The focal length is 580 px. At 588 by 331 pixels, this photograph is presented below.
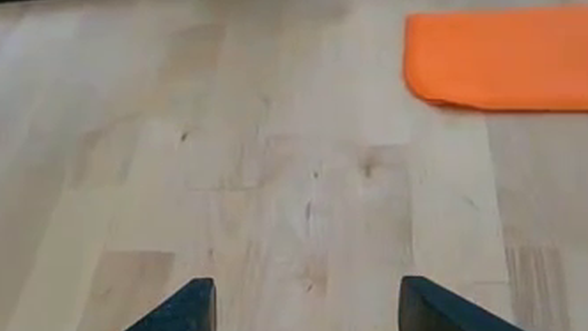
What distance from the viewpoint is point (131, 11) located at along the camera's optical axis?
510mm

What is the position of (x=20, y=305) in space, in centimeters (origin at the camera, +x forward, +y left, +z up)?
(33.2, 16.6, -8.5)

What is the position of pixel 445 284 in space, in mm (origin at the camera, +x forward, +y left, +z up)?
(304, -79, -62)

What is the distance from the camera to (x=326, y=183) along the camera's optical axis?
35.7 cm

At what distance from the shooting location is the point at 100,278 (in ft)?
1.10

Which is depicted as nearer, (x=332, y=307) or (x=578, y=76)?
(x=332, y=307)

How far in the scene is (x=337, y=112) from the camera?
1.291ft

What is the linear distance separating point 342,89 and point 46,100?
236 millimetres

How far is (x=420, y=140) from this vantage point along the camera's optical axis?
14.48 inches

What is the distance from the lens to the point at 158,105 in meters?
0.43

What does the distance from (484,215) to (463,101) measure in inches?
3.37

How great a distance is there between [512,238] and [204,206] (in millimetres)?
180

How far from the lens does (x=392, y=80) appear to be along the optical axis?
0.41 m

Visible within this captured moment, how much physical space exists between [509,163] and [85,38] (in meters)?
0.36

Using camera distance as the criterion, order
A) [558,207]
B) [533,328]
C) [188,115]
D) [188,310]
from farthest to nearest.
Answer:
[188,115] → [558,207] → [533,328] → [188,310]

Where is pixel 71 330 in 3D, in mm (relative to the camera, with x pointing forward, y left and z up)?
(317, 128, -95)

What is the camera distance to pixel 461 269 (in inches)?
12.11

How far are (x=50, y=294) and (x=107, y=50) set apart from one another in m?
0.23

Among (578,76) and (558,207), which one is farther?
(578,76)

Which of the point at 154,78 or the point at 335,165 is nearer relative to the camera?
the point at 335,165

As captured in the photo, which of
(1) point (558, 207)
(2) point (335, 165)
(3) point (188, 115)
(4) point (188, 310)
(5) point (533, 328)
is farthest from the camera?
(3) point (188, 115)

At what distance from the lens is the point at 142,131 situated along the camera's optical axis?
0.41m

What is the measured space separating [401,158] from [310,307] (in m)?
0.11
